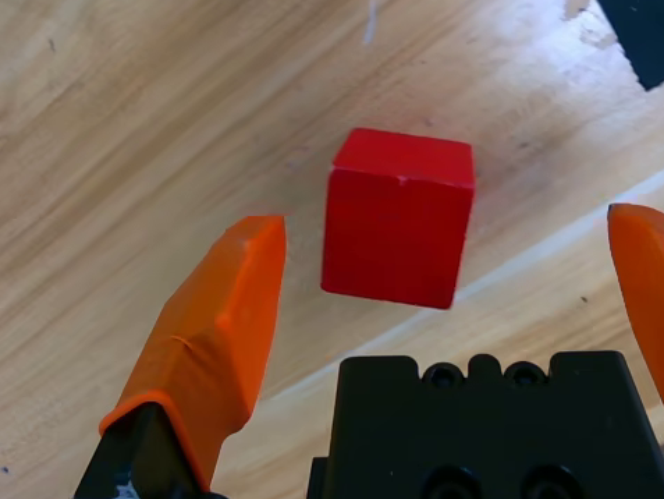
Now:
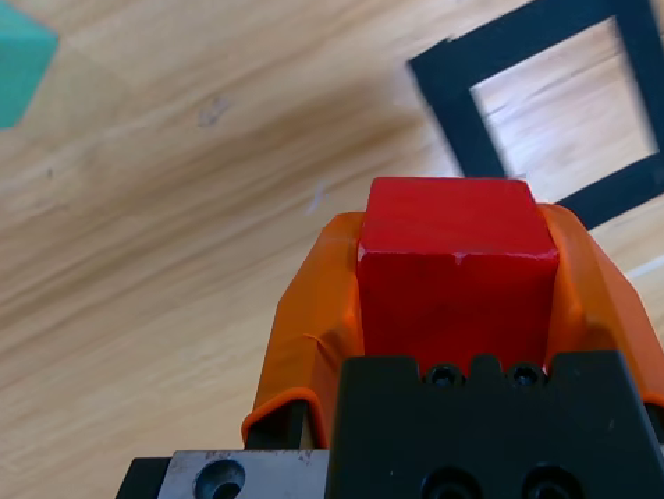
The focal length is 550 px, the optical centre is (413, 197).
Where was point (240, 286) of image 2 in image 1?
[298, 157]
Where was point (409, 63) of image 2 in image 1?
out of view
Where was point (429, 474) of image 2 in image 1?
on the gripper
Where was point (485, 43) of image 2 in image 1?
out of view
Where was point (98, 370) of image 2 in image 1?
[163, 278]
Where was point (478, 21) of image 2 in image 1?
out of view
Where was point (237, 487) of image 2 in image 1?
on the gripper
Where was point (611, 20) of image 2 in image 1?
out of view
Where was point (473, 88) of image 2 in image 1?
out of view
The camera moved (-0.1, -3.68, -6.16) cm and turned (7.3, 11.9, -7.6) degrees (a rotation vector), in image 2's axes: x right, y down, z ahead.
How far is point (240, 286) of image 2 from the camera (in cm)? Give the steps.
Match in image 1: (298, 157)
Lens distortion: small
Without the rotation = (298, 157) rotated by (-7.3, -11.9, 7.6) degrees = (174, 203)
Parallax in y = 203 - 286 = -83 px
Pixels from centre = 203 - 197 = 6 px
Depth = (focal length * move down - pixels from centre * move ahead) / parallax = (550 * (-3.68) - 6 * (-6.16)) / (-83) = (-2024 - (-36.96)) / (-83) = -1987.04 / (-83) = 23.9 cm
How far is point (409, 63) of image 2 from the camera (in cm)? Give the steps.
Match in image 1: out of view, so can't triangulate
Depth by eye ≈ 22.0 cm
